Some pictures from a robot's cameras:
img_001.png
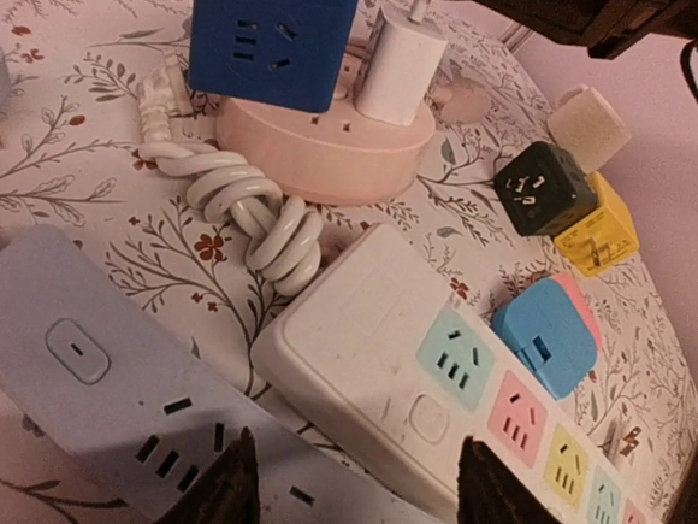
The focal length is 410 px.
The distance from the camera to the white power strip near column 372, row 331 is 13.9 centimetres.
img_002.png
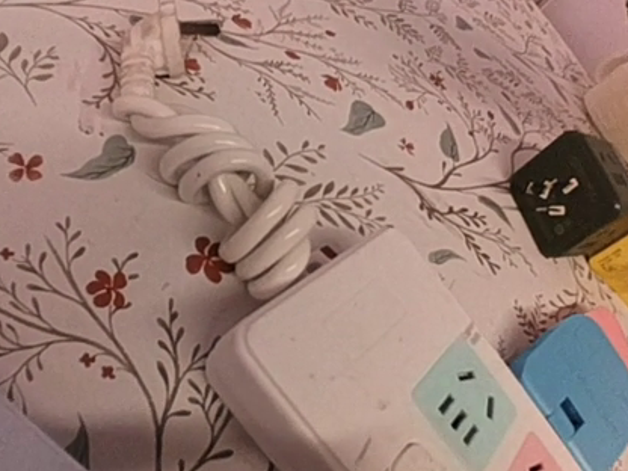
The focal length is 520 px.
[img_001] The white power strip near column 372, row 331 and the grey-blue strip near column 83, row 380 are 9.2 centimetres apart.
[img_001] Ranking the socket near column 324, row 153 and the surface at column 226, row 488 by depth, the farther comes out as the socket near column 324, row 153.
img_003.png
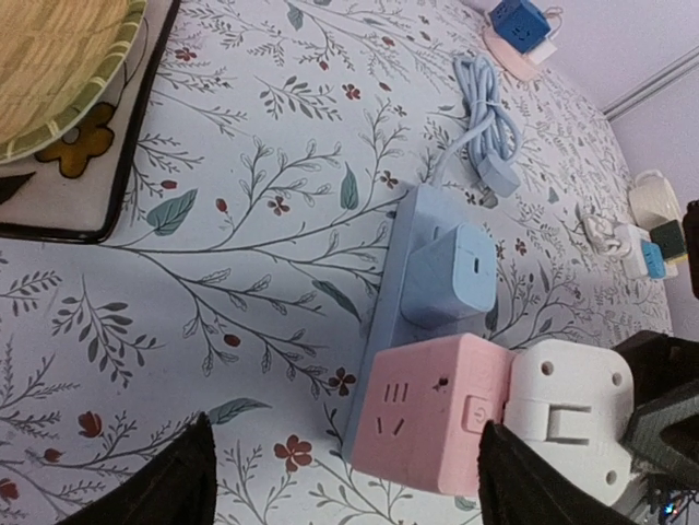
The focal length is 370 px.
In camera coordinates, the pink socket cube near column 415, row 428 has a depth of 12.5 centimetres.
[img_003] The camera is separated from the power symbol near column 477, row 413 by 11.7 centimetres.
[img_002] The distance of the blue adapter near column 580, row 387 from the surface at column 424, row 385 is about 10.1 centimetres.
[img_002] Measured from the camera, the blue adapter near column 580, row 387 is 19.5 centimetres away.
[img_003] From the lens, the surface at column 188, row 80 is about 20.5 centimetres away.
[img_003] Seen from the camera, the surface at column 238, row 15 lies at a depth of 24.3 centimetres.
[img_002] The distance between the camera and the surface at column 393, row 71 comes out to 29.2 centimetres.
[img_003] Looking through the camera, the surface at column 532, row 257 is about 31.5 centimetres away.
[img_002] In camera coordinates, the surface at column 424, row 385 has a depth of 14.2 centimetres.
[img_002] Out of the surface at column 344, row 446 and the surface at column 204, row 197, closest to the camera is the surface at column 344, row 446.
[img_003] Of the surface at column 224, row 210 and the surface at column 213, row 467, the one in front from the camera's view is the surface at column 213, row 467.
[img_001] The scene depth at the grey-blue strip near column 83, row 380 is 8.6 centimetres.
